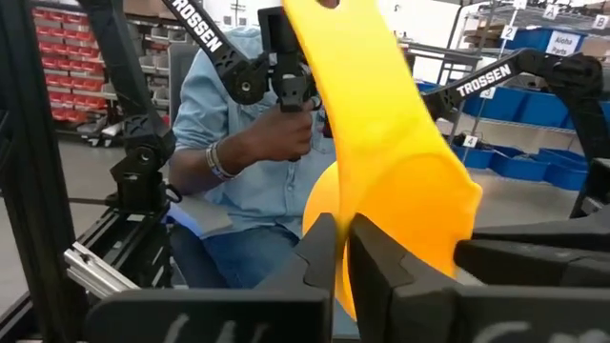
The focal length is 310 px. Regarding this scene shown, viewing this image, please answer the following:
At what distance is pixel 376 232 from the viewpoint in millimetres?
88

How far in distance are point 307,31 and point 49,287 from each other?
1.071 feet

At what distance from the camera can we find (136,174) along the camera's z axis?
0.477 m

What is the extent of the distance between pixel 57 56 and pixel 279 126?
3070 mm

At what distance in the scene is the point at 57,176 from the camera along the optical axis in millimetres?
261

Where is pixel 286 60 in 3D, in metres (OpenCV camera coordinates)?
(-0.028, -0.154, 0.419)

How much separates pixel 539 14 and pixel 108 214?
3886mm

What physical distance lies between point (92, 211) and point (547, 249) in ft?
7.478

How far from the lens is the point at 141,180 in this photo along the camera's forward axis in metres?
0.482

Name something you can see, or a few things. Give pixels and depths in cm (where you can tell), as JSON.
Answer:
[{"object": "bowl", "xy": [419, 224], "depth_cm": 13.3}, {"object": "handle", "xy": [367, 76]}, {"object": "light blue shirt", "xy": [243, 181]}]

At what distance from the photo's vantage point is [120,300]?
0.114ft

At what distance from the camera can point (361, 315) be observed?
0.079 m

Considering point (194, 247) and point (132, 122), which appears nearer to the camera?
point (132, 122)

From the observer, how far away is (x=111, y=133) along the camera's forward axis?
8.930ft

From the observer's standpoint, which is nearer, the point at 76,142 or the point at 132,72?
the point at 132,72

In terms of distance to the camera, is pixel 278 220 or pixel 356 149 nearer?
pixel 356 149

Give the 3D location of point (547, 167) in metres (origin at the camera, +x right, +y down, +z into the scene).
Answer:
(2.290, -0.060, 2.890)

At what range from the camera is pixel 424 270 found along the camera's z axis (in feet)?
0.213
